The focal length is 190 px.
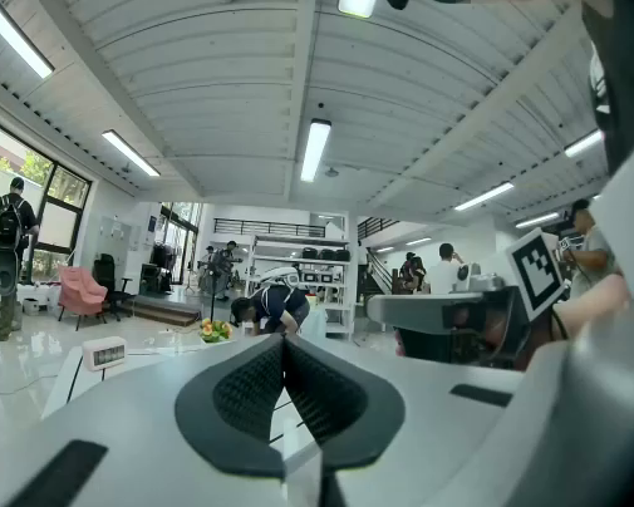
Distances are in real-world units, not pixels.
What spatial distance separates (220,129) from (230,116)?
0.304 metres

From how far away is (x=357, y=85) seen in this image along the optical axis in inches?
57.72

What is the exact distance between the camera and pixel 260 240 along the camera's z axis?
3.614 metres

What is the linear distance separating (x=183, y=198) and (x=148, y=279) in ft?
6.864

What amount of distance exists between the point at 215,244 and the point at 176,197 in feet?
4.513

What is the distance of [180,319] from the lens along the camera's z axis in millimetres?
2685

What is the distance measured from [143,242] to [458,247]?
8.018m

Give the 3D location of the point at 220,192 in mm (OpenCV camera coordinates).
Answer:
(-2039, -1319, 3585)

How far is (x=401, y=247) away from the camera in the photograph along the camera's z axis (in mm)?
5286

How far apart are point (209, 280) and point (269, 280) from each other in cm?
237.3

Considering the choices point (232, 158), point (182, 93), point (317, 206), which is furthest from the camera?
point (317, 206)

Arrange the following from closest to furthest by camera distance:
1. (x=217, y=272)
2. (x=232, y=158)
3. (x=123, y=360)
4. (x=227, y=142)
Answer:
(x=123, y=360)
(x=227, y=142)
(x=232, y=158)
(x=217, y=272)

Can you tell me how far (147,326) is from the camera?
2.174 metres

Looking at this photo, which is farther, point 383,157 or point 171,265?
point 171,265

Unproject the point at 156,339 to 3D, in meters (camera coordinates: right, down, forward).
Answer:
(-2.123, 1.215, 1.883)

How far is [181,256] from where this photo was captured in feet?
12.662

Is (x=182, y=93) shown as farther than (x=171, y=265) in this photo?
No

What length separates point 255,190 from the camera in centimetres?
362.5

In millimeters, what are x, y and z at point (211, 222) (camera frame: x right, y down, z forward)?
(-2378, -704, 3834)

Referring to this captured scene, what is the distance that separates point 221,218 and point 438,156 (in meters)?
4.259

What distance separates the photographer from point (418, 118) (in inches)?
71.48

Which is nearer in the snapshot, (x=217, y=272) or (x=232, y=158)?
(x=232, y=158)

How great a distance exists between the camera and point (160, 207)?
3.720 metres
